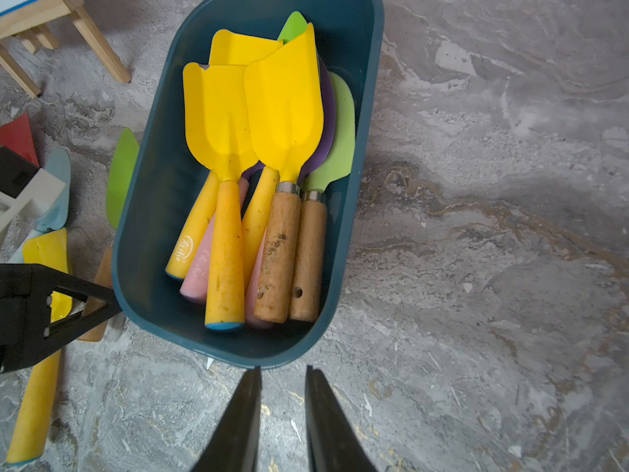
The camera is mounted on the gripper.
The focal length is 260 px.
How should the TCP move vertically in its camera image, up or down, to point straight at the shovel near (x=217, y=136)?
Up
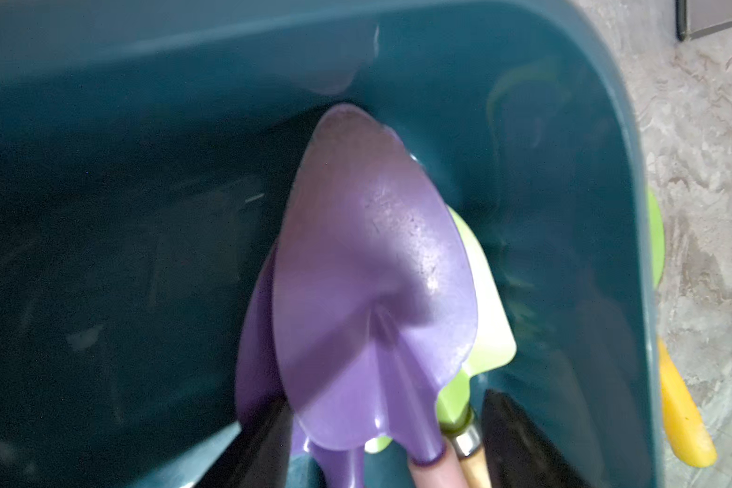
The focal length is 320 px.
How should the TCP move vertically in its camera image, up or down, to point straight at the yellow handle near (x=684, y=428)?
Down
